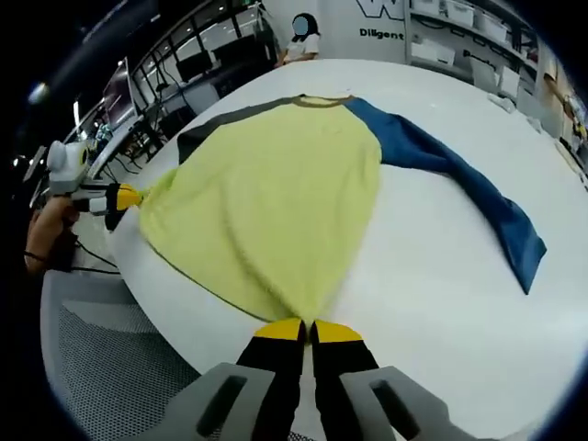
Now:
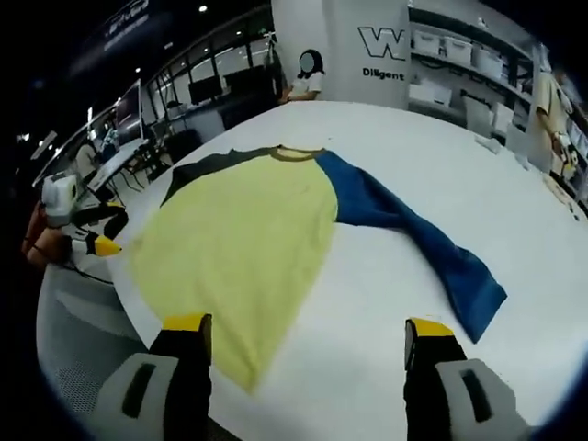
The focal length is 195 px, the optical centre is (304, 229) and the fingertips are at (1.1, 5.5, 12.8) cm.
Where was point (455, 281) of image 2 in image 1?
[505, 229]
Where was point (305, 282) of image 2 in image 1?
[360, 221]
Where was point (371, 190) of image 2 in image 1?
[412, 134]
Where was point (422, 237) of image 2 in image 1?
[471, 183]
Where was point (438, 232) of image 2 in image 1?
[486, 180]
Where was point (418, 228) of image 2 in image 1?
[467, 174]
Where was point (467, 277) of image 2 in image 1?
[514, 226]
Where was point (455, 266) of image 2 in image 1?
[504, 215]
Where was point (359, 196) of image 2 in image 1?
[401, 139]
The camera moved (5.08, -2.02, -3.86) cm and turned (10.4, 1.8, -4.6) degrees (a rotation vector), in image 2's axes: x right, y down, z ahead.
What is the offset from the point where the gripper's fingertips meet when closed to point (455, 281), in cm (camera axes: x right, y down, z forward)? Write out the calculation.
Match in image 1: (505, 229)
Lens distortion: too large to triangulate
Depth by eye ≈ 17.4 cm
Right of the camera ≈ 17.9 cm
Down from the camera ≈ 6.1 cm
From the fingertips = (right, down, depth) − fingertips = (17.9, 6.1, 17.4) − (1.1, 5.5, 12.8) = (16.8, 0.6, 4.6) cm
Between the fingers? no
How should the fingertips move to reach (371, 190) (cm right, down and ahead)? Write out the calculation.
Match in image 1: (412, 134)
Lens distortion: too large to triangulate
Depth by eye ≈ 30.3 cm
Right of the camera ≈ 11.1 cm
Down from the camera ≈ -6.5 cm
From the fingertips = (right, down, depth) − fingertips = (11.1, -6.5, 30.3) − (1.1, 5.5, 12.8) = (10.0, -12.0, 17.5) cm
Between the fingers? no
